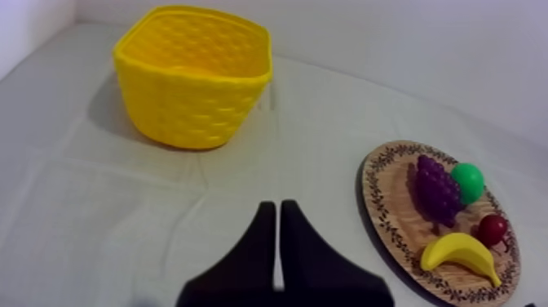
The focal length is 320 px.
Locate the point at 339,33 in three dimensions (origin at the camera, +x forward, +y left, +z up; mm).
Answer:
(663, -149, 276)

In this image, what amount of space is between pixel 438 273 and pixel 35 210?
48.1 cm

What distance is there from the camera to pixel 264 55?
1.368 feet

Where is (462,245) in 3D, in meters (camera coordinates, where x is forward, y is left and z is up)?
(0.346, -0.247, -0.117)

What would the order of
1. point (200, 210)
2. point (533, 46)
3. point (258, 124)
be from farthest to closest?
point (533, 46)
point (258, 124)
point (200, 210)

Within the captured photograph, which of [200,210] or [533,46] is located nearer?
[200,210]

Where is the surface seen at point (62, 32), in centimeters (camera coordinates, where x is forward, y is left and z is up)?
(55.6, 47.9, 28.0)

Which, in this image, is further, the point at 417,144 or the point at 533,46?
the point at 533,46

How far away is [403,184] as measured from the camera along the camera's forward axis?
45.7 centimetres

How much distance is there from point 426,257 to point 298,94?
1.240 feet

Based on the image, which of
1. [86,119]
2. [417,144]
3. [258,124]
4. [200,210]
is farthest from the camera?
[417,144]

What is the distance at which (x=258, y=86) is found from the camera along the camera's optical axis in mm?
347

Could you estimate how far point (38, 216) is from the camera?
0.264m

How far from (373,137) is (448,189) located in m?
0.180

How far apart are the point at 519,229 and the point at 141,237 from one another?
633mm

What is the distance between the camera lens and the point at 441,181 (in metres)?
0.410

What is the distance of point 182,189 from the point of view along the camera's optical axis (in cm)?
35.3

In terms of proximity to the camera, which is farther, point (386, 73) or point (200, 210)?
point (386, 73)

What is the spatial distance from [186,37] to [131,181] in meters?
0.269

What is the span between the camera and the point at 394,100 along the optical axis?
0.698m

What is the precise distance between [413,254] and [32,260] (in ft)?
1.409

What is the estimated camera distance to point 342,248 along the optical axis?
1.137 ft

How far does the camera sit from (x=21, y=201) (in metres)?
0.269
